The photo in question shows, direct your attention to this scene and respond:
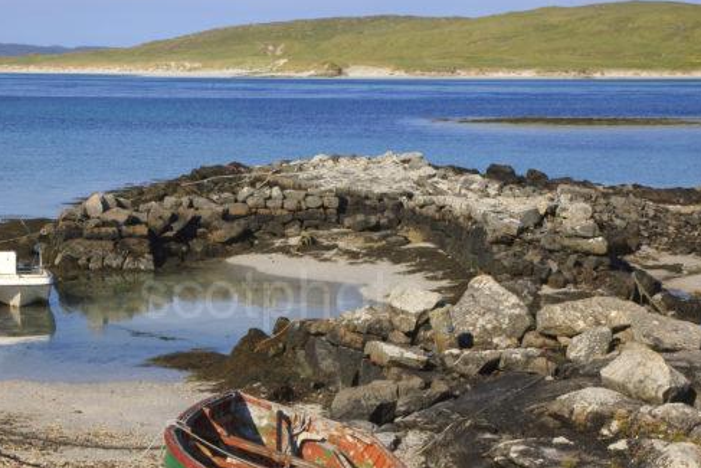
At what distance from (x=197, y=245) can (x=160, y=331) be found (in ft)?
31.1

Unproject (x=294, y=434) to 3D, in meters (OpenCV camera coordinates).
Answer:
(-0.59, 2.09, 12.77)

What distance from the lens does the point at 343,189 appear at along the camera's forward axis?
37.4 meters

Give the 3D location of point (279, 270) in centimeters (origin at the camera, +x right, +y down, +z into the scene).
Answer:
(-169, 86, 2940)

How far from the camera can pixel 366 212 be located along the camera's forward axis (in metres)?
35.4

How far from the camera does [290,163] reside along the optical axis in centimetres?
4490

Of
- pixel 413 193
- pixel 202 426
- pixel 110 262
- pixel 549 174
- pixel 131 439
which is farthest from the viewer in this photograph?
pixel 549 174

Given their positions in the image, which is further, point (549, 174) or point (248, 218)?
point (549, 174)

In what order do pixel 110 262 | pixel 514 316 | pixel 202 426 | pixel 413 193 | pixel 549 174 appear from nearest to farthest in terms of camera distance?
pixel 202 426
pixel 514 316
pixel 110 262
pixel 413 193
pixel 549 174

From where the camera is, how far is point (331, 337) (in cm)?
1860

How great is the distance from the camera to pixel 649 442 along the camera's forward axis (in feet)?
40.9

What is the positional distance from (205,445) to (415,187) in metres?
26.9

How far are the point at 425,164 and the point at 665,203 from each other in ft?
29.2

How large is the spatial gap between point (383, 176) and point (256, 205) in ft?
22.4

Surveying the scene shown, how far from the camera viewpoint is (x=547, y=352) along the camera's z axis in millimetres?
17786

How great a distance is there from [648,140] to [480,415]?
5711cm

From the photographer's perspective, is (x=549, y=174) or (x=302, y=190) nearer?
(x=302, y=190)

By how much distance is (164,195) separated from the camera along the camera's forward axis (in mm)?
39358

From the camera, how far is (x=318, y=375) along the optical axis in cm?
1831

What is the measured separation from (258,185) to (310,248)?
7.22 meters

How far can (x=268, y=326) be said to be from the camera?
23031 mm

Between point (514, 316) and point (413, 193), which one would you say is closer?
point (514, 316)

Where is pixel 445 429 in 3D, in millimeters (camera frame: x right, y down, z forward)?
(1138, 2347, 14729)
